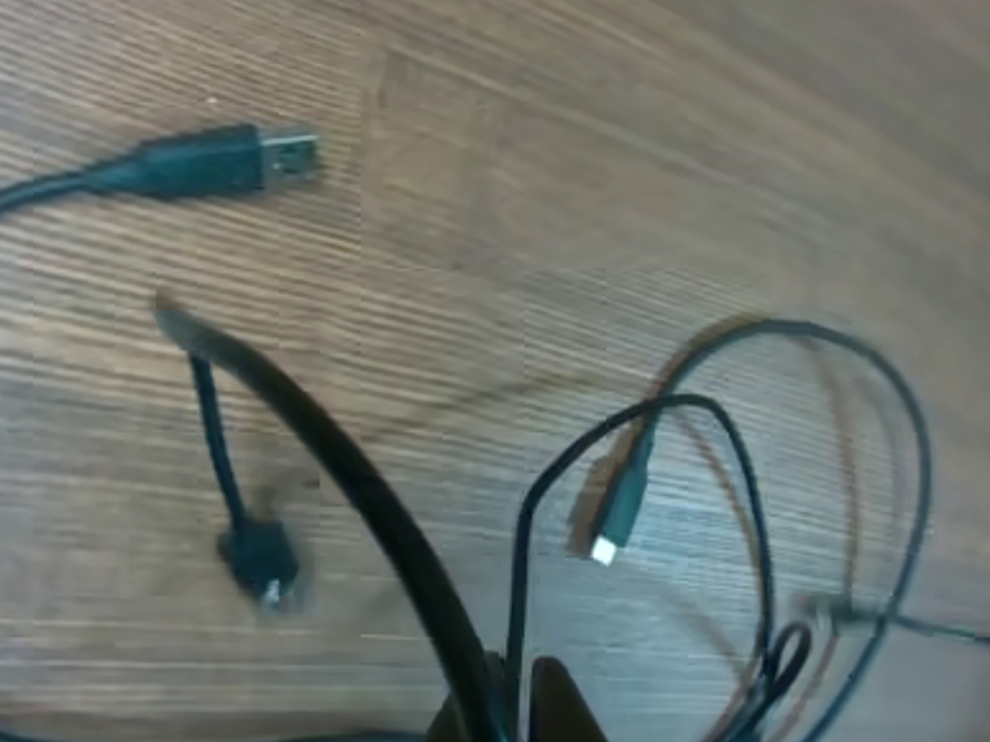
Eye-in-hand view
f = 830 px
I'm about to grab the small plug seen at 254,543. How wide is it (centimeters)? Tell me briefly. Answer: The physical width of the small plug seen at 254,543 comes out to 1.5cm.
The small plug seen at 254,543 — depth (centimeters)? Tell me briefly. Answer: The small plug seen at 254,543 has a depth from the camera of 19.8cm.
